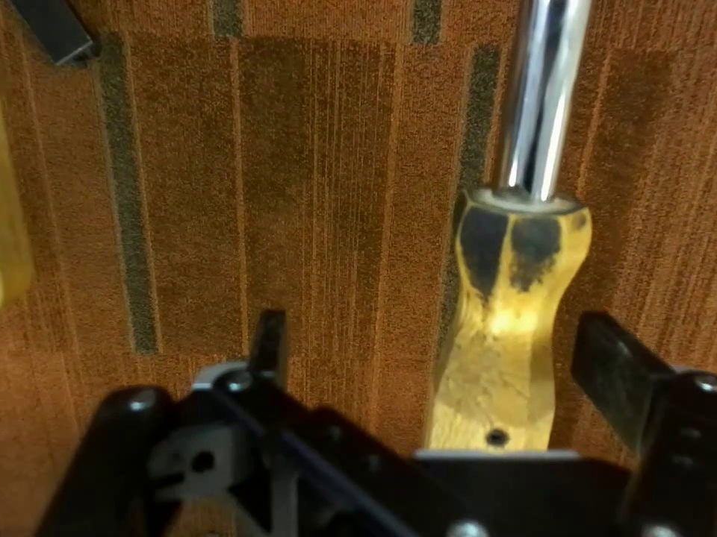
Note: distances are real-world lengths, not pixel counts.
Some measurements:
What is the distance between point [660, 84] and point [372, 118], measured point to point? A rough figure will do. Around 0.49 m
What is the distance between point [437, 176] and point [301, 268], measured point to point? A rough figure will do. Around 0.31 m
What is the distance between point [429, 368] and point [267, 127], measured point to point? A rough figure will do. Around 0.60 m
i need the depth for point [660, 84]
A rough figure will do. Around 0.97 m
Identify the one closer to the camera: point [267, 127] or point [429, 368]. Point [267, 127]
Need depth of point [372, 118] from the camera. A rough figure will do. Around 0.95 m
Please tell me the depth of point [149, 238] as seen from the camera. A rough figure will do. Around 1.00 m
